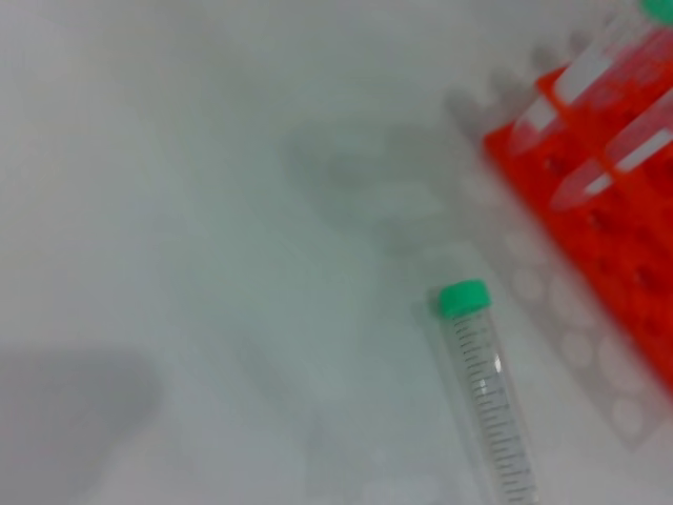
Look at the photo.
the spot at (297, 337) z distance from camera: 0.251 metres
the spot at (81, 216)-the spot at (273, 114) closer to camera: The spot at (81, 216)
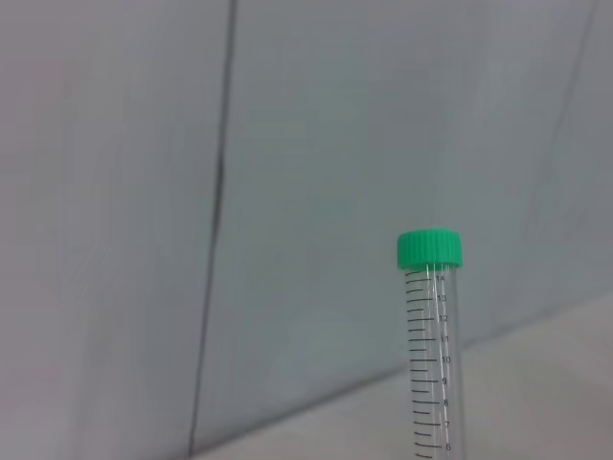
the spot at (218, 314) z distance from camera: 0.409 metres
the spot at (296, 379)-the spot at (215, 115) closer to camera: The spot at (215, 115)
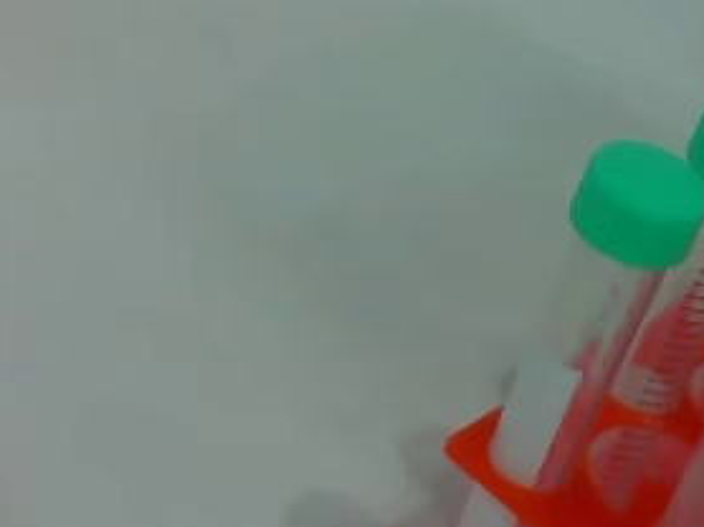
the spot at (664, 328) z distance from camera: 0.285 metres
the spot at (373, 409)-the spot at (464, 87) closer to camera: The spot at (373, 409)
